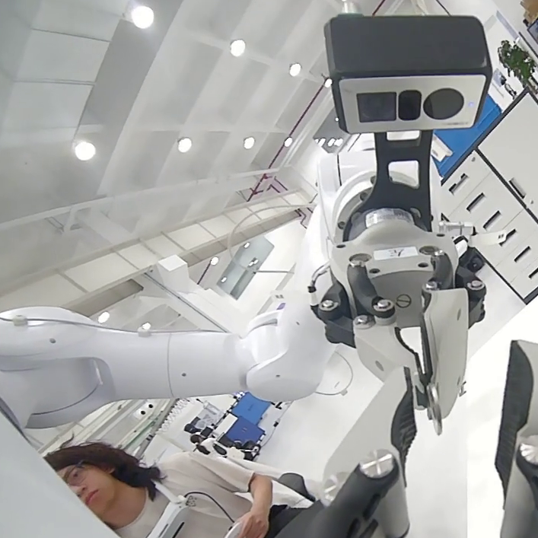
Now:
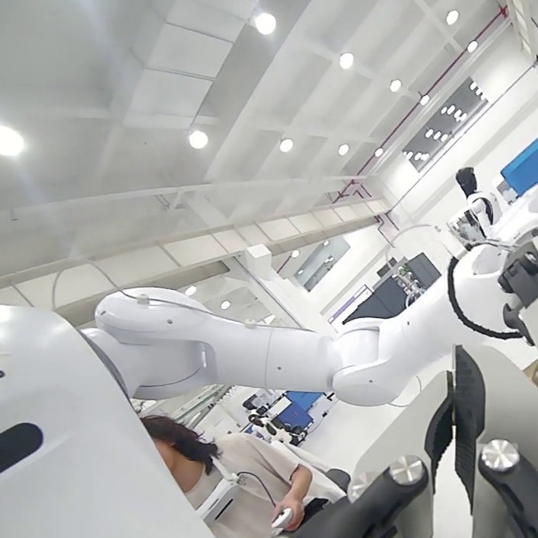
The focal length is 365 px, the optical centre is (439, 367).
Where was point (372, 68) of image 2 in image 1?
[267, 53]
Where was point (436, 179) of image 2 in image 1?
[353, 165]
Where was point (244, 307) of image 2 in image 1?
[168, 324]
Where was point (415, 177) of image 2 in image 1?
[332, 164]
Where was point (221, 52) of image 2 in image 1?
[98, 53]
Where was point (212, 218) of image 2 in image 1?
[114, 235]
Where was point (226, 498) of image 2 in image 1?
[176, 522]
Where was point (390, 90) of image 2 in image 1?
[290, 75]
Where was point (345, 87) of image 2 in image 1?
[241, 76]
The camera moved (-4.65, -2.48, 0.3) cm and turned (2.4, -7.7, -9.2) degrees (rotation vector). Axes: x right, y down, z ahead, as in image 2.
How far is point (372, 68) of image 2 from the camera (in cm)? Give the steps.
In image 1: (267, 53)
Lens distortion: too large to triangulate
Estimated depth ~ 477.6 cm
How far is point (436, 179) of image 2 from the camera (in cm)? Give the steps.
In image 1: (353, 165)
Lens distortion: small
Without the rotation = (353, 165) rotated by (-2.4, 7.7, 9.2) degrees = (435, 181)
Shift in y = 181 - 179 = 2 px, too small to triangulate
Estimated depth ~ 590.2 cm
